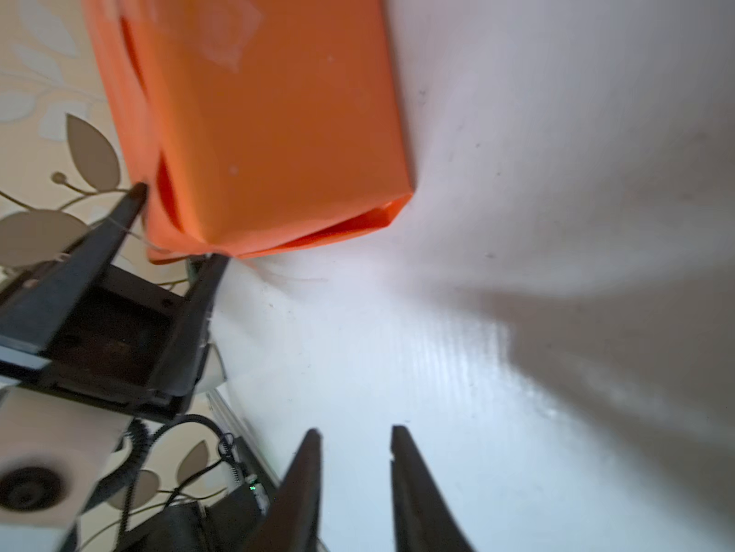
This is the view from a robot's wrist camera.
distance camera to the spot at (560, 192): 7.9 cm
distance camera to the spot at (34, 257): 45.4 cm
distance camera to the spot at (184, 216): 7.2 cm
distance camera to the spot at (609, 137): 6.9 cm
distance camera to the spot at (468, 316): 11.2 cm
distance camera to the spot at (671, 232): 6.7 cm
